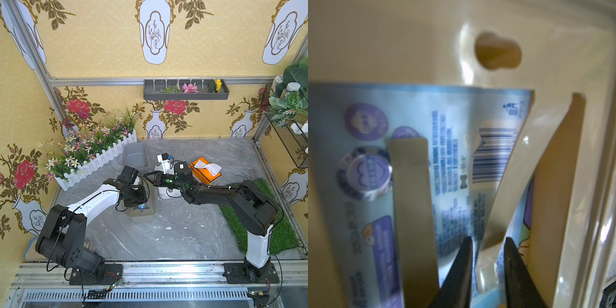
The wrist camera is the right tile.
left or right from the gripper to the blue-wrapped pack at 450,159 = left
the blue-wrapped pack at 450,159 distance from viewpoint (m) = 0.079
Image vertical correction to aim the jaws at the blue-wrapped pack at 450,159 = up
